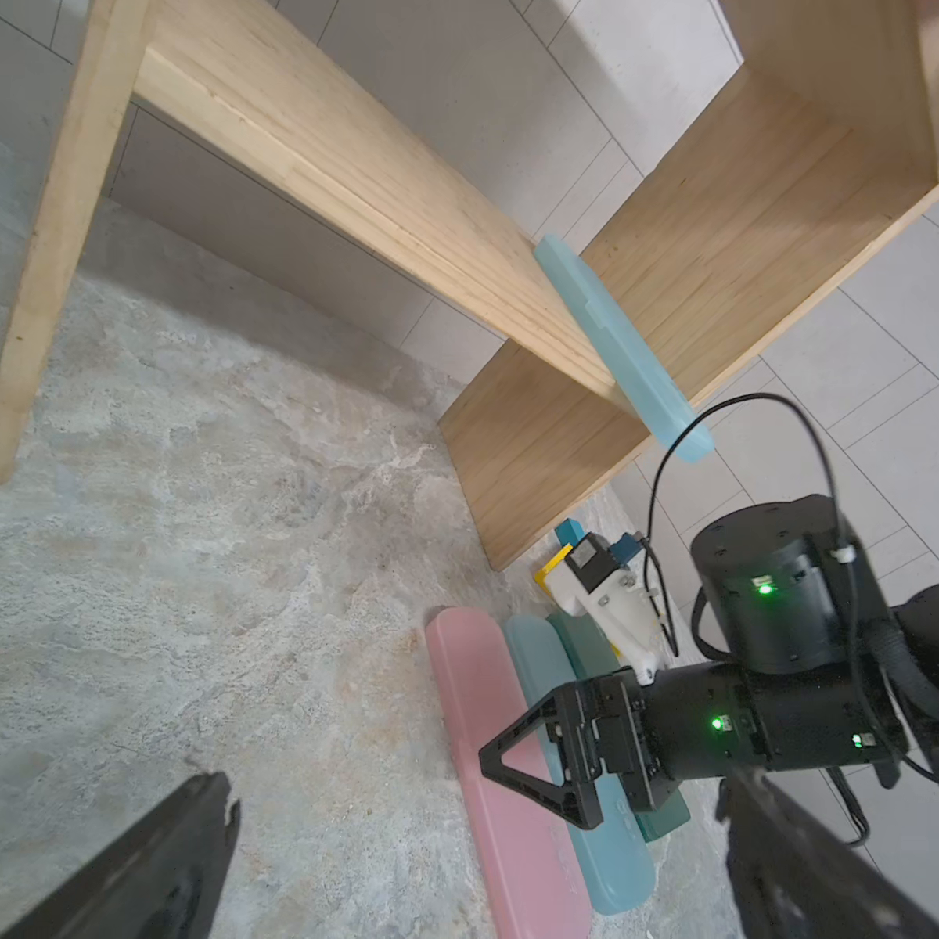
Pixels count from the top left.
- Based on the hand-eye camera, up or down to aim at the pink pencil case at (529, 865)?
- In the gripper's camera frame, the direction toward the pink pencil case at (529, 865) is down.
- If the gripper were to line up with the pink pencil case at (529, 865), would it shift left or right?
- In this image, the pink pencil case at (529, 865) sits on the gripper's right.
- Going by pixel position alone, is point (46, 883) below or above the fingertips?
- In the camera image, point (46, 883) is below the fingertips.
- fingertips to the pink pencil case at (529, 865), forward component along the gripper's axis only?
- The forward offset of the pink pencil case at (529, 865) from the gripper's fingertips along the tool axis is 13.7 cm.
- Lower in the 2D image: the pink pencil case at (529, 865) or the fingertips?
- The pink pencil case at (529, 865) is lower in the 2D image.
